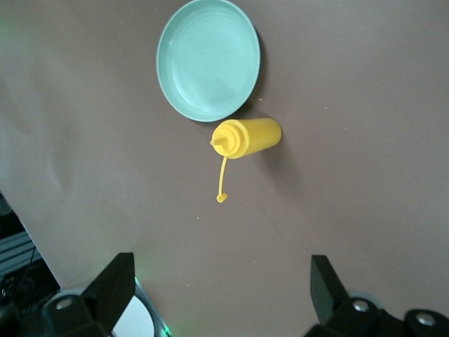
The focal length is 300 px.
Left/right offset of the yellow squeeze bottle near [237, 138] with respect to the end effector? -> 0.4 cm to the right
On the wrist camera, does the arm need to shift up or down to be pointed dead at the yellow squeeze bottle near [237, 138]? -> Up
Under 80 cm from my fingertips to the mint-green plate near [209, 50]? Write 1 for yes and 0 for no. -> 1
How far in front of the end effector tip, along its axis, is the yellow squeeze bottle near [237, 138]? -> 19.4 cm
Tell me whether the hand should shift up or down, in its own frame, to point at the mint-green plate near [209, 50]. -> Up
